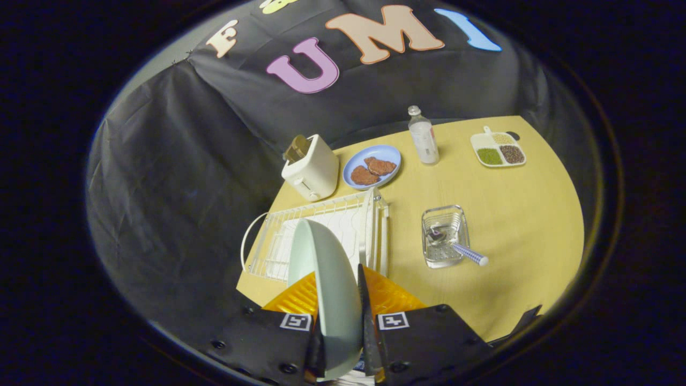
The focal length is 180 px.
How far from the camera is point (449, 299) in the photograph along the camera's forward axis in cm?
23.4

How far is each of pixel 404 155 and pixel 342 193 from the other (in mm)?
254

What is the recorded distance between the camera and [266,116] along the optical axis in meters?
0.790

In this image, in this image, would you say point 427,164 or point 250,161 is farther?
point 250,161

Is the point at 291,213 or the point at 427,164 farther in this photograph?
the point at 291,213

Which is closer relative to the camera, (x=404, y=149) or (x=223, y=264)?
(x=404, y=149)

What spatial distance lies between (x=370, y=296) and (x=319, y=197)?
0.522 meters

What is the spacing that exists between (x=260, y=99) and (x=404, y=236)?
96.7cm

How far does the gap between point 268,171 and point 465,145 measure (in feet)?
3.320

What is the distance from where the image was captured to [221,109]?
0.672 m

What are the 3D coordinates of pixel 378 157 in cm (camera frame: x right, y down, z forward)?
(10.8, -16.7, 59.0)

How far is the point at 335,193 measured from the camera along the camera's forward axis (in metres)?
0.595

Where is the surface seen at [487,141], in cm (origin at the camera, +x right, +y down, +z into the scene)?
(41.9, -19.8, 36.8)

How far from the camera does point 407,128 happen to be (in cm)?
71.8

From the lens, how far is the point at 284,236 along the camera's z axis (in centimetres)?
57.8

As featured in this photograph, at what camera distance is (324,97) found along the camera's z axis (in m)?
0.668

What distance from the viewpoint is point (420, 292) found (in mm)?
274
